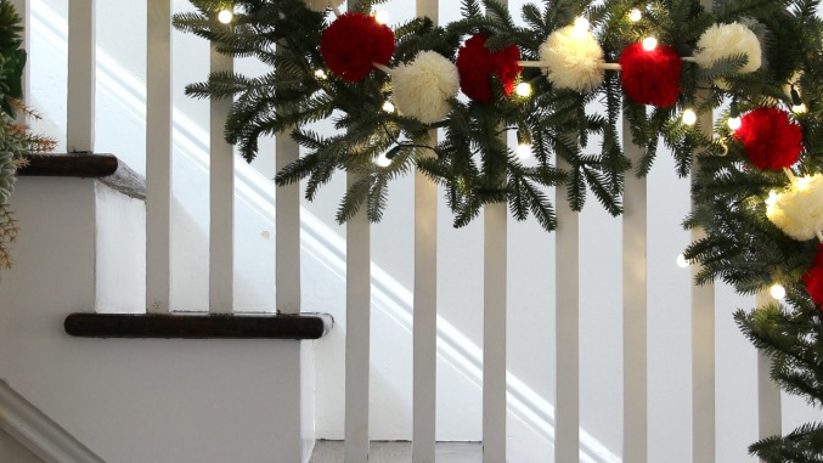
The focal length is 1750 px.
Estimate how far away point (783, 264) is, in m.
1.90
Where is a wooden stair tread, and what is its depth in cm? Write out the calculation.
Location: (197, 326)
Endpoints: (66, 326), (331, 326)
Size in the image = 331 − 66 = 265 px
Real size ≈ 31.4 cm
Depth = focal length × real size ÷ size in the image = 1750 × 31.4 ÷ 265 = 207.4 cm
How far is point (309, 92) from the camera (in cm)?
199.8
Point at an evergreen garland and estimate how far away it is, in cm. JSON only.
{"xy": [534, 105], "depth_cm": 196.5}
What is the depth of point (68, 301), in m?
2.10
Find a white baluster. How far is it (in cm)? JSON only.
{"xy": [361, 222], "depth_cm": 205.5}
